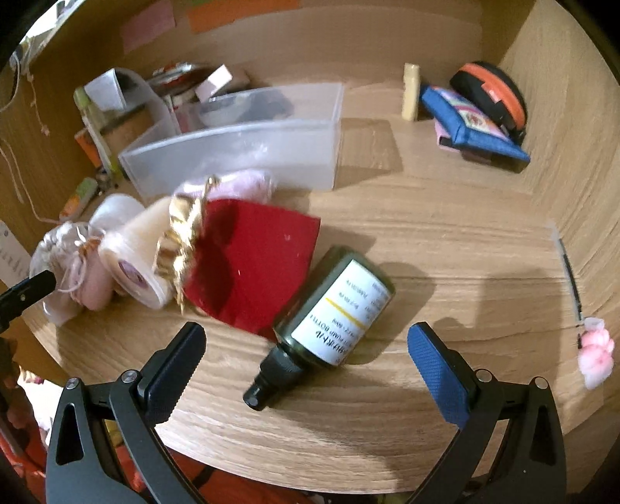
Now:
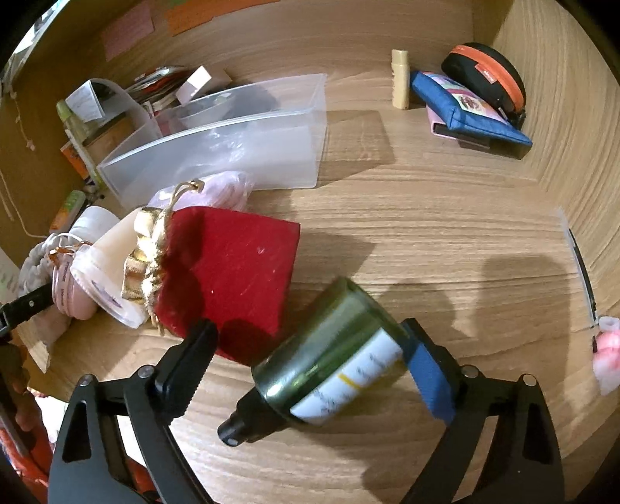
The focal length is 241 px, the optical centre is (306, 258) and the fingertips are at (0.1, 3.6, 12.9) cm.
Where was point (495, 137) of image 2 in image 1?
[496, 152]
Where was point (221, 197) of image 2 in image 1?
[249, 191]
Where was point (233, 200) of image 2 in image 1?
[259, 195]
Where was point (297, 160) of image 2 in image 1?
[316, 164]
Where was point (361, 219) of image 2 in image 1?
[372, 220]
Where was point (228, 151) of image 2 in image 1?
[249, 150]
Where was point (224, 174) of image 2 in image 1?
[250, 172]
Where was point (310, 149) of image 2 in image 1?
[328, 154]
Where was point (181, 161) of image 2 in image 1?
[204, 157]
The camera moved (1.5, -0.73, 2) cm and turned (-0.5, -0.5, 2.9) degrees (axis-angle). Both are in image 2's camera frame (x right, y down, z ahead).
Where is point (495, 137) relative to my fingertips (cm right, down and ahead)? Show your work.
Match in image 1: (496, 152)
Lens distortion: too large to triangulate
Estimated depth ≈ 17.5 cm
Right of the camera ≈ 20.7 cm
Down from the camera ≈ -13.3 cm
Offset = (right, down, depth) − fingertips = (20.7, -13.3, 17.5) − (0.1, 3.6, 12.9) = (20.6, -16.9, 4.6) cm
If I closed now, would that point be between the fingertips? no
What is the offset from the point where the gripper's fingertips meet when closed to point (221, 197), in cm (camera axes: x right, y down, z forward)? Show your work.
Match in image 1: (249, 191)
Lens distortion: too large to triangulate
Estimated depth ≈ 15.6 cm
Right of the camera ≈ -5.9 cm
Down from the camera ≈ -4.3 cm
Offset = (right, down, depth) − fingertips = (-5.9, -4.3, 15.6) − (0.1, 3.6, 12.9) = (-6.0, -7.9, 2.7) cm
If I closed now, would that point be between the fingertips? no
